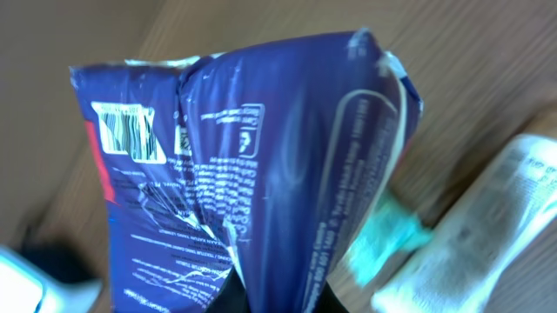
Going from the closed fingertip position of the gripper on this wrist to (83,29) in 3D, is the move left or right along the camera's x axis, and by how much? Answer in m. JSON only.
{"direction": "left", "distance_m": 0.208}

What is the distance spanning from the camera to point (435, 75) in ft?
0.765

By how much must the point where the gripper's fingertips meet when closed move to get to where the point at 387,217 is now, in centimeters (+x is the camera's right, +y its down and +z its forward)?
(9.2, 1.7, 13.7)

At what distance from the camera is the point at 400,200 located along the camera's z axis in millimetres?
245

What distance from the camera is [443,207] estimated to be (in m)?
0.234

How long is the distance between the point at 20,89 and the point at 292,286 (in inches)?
14.67

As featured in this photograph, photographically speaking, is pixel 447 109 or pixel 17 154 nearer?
pixel 447 109

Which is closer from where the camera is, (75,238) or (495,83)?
(495,83)

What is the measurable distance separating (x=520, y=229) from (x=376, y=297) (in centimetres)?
12.5

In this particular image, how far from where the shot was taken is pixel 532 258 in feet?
0.697

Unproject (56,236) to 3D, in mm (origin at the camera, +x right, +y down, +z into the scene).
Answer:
(-332, 124, 422)

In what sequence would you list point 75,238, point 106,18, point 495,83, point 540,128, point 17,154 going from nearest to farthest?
point 540,128 < point 495,83 < point 106,18 < point 17,154 < point 75,238

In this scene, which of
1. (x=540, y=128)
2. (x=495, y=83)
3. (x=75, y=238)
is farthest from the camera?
(x=75, y=238)

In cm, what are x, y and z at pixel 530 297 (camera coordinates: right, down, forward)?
(19.5, 10.9, 21.4)

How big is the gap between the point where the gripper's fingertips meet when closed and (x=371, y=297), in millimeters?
208

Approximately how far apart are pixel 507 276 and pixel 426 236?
6.7 cm

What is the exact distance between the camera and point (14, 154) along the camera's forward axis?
1.101 feet

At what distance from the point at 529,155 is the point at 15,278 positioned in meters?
0.574

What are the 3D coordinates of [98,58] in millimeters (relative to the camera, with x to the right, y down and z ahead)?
(-213, -116, 336)

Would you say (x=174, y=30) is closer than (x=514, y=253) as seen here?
No

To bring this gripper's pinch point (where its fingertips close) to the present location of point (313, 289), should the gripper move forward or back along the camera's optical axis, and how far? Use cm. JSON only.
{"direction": "back", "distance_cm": 3.4}

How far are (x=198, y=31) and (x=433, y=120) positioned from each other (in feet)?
0.851

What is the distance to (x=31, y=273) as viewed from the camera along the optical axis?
38.0 cm

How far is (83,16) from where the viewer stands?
29.4 cm

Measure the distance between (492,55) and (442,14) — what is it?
0.051 m

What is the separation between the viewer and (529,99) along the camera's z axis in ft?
0.692

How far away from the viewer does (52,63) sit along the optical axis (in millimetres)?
302
